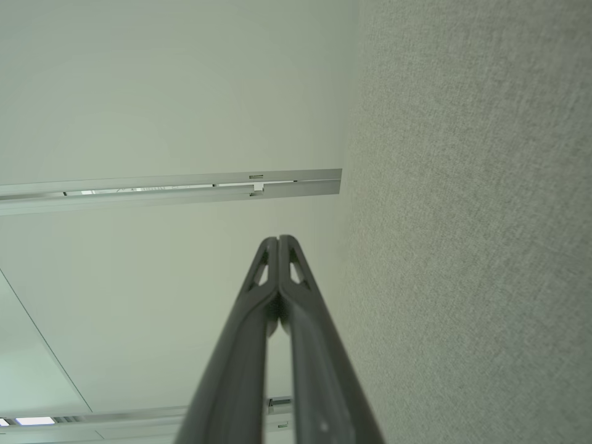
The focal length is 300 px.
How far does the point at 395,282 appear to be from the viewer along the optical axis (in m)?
0.28

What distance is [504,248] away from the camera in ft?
0.54

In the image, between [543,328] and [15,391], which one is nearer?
[543,328]

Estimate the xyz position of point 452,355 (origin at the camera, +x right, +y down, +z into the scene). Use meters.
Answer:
(0.103, 0.088, 0.208)

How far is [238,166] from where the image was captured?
752mm

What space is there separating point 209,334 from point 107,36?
3.007 ft

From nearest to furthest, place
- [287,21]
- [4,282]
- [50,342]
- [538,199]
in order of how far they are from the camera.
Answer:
1. [538,199]
2. [287,21]
3. [4,282]
4. [50,342]

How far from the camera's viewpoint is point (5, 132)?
0.63 metres

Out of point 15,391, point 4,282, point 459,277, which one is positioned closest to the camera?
point 459,277

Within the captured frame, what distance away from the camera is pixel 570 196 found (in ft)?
0.43

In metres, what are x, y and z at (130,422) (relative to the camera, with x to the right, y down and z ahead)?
(-0.719, 0.878, 1.253)

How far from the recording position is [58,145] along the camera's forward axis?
66.2cm

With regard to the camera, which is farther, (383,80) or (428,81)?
(383,80)

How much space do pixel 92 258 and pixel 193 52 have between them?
2.100 feet

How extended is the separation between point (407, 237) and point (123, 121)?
0.67m

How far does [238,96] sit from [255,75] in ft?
0.19

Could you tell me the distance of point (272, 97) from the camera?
676 millimetres

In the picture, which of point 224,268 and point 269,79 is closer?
point 269,79

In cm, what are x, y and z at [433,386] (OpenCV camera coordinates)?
(10.1, 12.0, 23.1)

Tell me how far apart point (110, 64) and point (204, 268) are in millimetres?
577

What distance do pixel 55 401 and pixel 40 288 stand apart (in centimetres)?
67.3

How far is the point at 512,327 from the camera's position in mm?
162

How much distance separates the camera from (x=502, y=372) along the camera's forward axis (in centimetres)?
17.0
